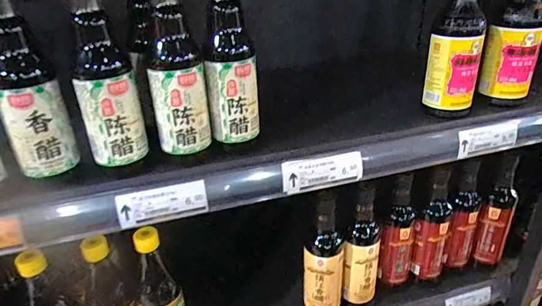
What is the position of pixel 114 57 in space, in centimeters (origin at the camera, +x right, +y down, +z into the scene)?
(-16.7, -10.2, 42.3)

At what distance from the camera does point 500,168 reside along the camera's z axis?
0.690m

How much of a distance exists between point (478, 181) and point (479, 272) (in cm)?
20.2

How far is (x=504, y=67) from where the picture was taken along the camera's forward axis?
57.3 cm

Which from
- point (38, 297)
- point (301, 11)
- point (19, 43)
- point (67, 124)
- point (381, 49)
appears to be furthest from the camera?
point (381, 49)

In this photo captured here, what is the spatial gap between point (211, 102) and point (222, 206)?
0.410 feet

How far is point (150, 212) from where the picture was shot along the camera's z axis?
0.455 meters

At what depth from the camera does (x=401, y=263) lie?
708mm

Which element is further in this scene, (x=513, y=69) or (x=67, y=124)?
(x=513, y=69)

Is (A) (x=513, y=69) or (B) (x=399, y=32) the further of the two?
(B) (x=399, y=32)

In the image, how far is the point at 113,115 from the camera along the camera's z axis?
1.387ft

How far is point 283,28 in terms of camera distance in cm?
83.2

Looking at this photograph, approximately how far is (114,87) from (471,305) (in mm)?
734

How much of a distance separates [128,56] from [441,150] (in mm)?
438

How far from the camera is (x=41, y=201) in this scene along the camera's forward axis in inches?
16.94

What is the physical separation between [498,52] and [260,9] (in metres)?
0.430

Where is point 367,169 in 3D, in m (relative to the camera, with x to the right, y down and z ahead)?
(0.128, 0.022, 0.523)

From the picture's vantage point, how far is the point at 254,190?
1.603ft

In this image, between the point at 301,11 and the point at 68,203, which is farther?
the point at 301,11

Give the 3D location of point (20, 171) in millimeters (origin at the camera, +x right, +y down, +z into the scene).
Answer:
(-274, 20, 432)

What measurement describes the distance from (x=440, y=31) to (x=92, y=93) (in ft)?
1.475

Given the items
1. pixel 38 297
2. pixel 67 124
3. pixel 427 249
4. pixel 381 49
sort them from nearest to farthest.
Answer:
pixel 67 124
pixel 38 297
pixel 427 249
pixel 381 49

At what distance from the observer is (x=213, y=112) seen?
47.4 centimetres
